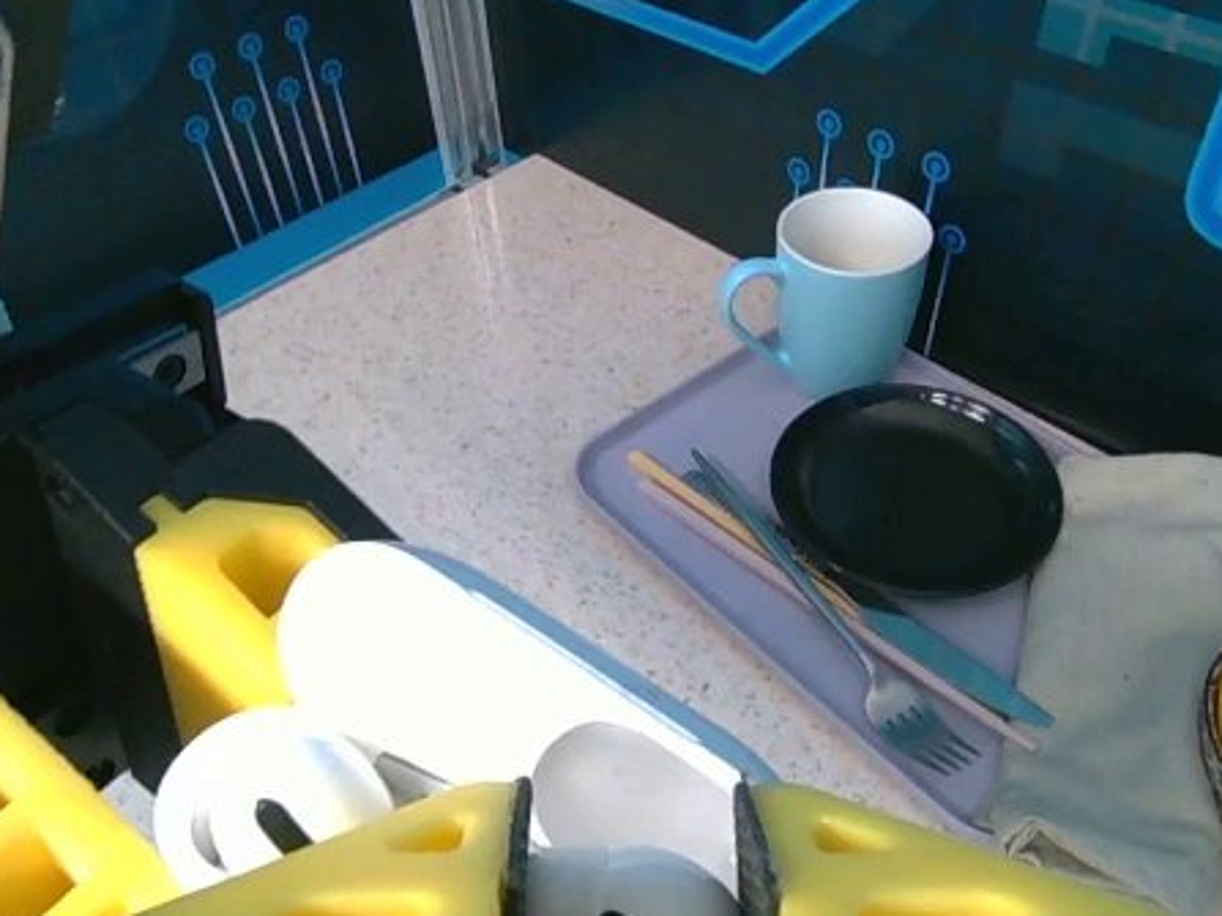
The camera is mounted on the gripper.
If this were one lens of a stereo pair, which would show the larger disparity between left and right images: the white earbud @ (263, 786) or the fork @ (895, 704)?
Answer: the white earbud
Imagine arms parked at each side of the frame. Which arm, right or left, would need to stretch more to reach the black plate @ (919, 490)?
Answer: left
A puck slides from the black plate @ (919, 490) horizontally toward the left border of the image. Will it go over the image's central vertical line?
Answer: yes
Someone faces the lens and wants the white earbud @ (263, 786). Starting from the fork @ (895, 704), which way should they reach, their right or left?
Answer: right
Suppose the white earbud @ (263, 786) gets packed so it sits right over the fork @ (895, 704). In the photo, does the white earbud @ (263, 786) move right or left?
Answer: right
